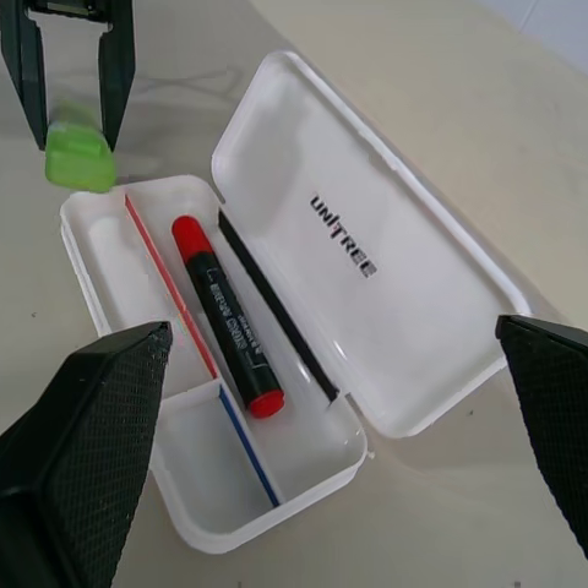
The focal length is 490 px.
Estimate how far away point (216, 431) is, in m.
0.211
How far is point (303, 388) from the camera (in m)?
0.234
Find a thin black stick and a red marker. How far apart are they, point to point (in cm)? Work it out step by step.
Thin black stick: pixel (277, 306), depth ~ 26.2 cm
Red marker: pixel (227, 314), depth ~ 24.2 cm
Gap in the image plane ~ 2.4 cm
Depth gap = 26.2 - 24.2 = 2.0 cm
Straight-line distance = sqrt(gap in the image plane**2 + depth gap**2) = sqrt(2.4**2 + 2.0**2) = 3.1 cm
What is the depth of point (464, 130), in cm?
45.8
